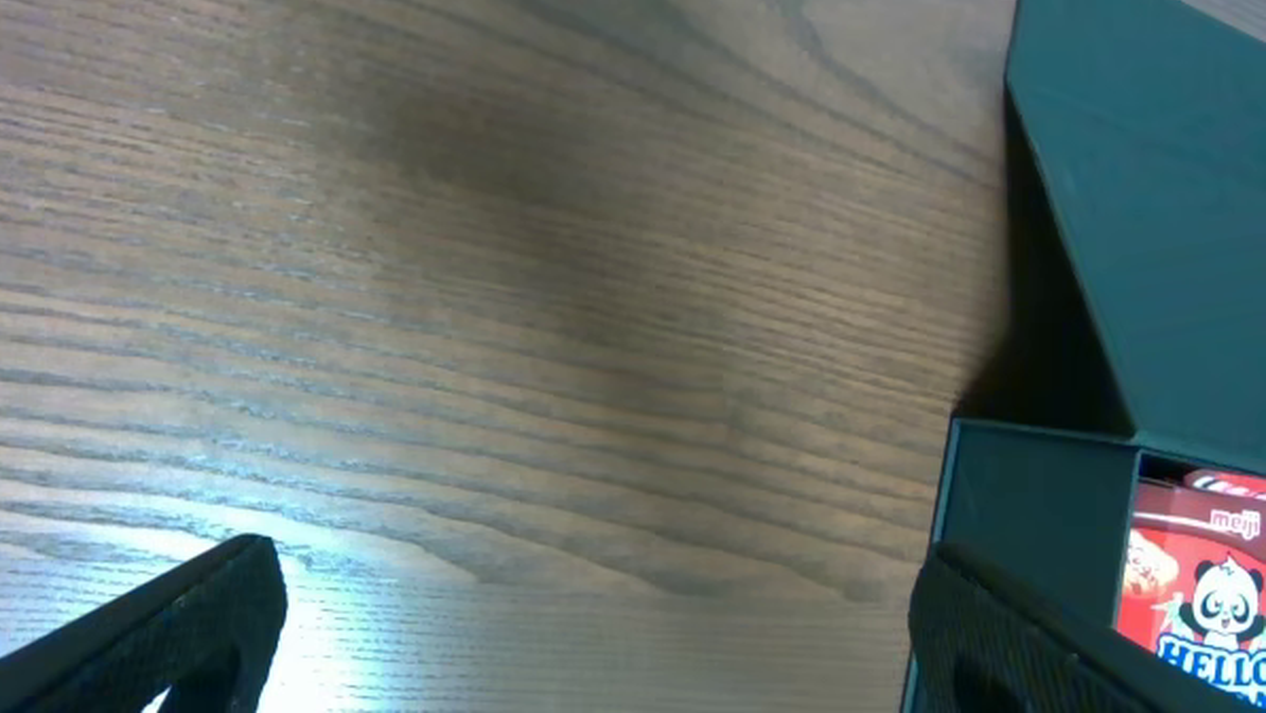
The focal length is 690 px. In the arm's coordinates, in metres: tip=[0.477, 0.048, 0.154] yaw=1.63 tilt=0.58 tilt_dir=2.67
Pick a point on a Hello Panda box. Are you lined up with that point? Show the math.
Hello Panda box: at (1192, 610)
Going straight down, the gripper lands at: (449, 441)
Offset right in the image ~ 0.248 m
Offset up in the image ~ -0.057 m
Image right, in the arm's axes = (cos(yaw), sin(yaw)) = (cos(1.63), sin(1.63)) = (-0.059, 0.998)
Image up, in the arm's axes = (-sin(yaw), cos(yaw)) = (-0.998, -0.059)
Move = offset right * image right + offset up * image up = 0.248 * (-0.059, 0.998) + (-0.057) * (-0.998, -0.059) = (0.042, 0.251) m
Target = tip + move = (0.477, 0.048) + (0.042, 0.251) = (0.519, 0.299) m
Distance to move = sqrt(0.042**2 + 0.251**2) = 0.254 m
Lined up (within 0.02 m)? 0.254 >= 0.02, so no
